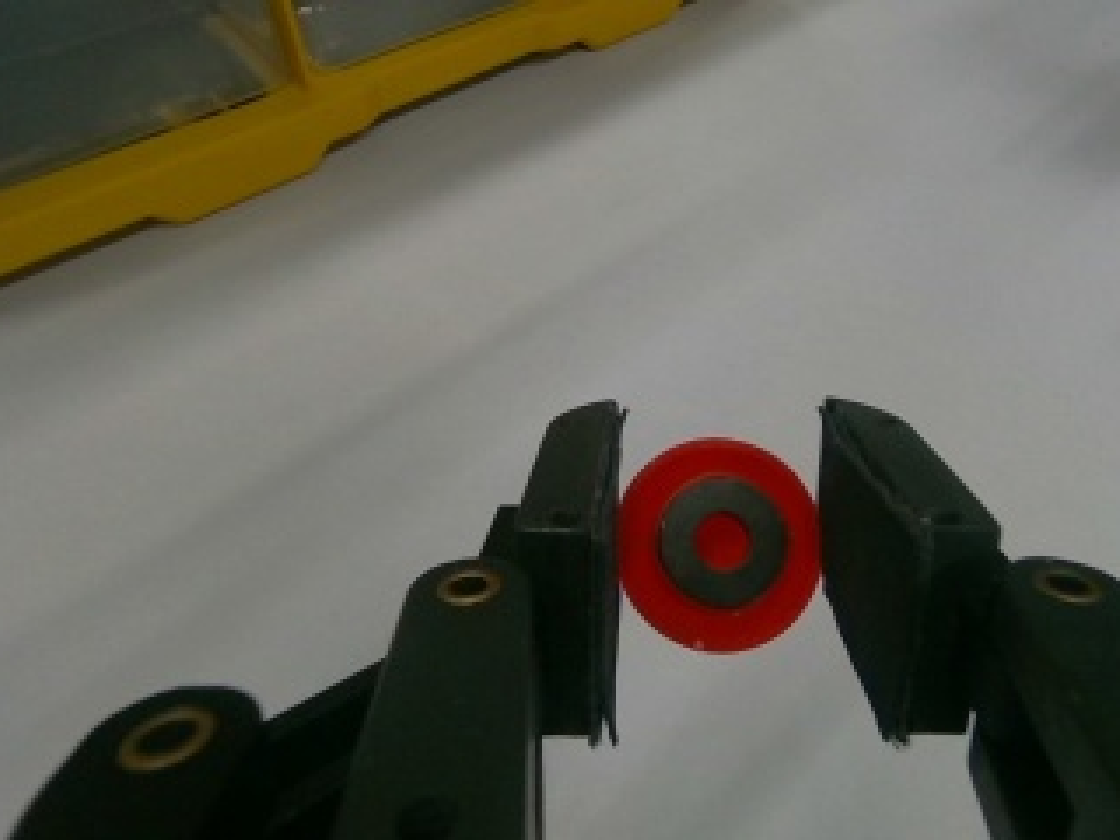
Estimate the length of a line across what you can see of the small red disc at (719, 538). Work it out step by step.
True span ≈ 2.5 cm
Edge pixels: (719, 439), (719, 652)
Apparent span = 652 − 439 = 213 px
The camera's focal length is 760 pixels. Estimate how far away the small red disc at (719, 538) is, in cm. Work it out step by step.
Depth = focal length × true span ÷ apparent span = 760 × 2.5 ÷ 213 = 8.9 cm
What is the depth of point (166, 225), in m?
0.255
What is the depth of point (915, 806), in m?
0.173
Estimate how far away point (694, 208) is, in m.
0.287
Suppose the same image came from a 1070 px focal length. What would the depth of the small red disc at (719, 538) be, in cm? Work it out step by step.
Depth = focal length × true span ÷ apparent span = 1070 × 2.5 ÷ 213 = 12.6 cm
